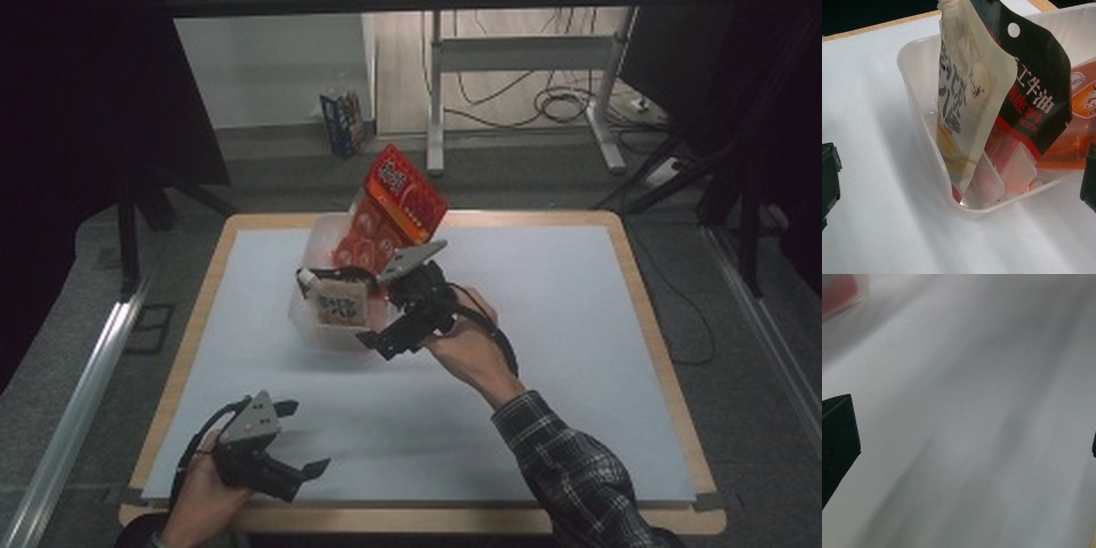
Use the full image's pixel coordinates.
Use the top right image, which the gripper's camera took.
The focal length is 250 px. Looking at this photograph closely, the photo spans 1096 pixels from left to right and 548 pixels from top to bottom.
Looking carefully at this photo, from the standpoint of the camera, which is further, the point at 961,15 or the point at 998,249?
the point at 998,249

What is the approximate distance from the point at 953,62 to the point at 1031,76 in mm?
44

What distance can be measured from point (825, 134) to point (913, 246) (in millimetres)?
149

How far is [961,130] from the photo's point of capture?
14.6 centimetres

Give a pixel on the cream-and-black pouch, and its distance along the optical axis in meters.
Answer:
(993, 97), 0.106 meters

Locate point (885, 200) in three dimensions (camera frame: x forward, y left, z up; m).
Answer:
(0.226, 0.069, -0.059)

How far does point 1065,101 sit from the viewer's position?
0.416 ft

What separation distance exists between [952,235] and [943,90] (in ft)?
0.423

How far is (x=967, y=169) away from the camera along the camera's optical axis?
0.564 feet

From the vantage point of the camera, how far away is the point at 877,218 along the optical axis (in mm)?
216

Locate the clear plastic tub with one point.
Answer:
(925, 73)

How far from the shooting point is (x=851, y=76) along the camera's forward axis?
30.0 cm

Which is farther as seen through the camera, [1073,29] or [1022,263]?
[1073,29]

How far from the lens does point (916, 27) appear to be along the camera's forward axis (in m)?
0.366

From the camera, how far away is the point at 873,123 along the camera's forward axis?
0.878ft

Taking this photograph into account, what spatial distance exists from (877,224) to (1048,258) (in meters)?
0.150

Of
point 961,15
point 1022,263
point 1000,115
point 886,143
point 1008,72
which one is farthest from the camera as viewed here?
point 886,143

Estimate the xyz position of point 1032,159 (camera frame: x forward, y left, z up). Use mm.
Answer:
(168, -48, -15)

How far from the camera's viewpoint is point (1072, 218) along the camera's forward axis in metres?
0.236
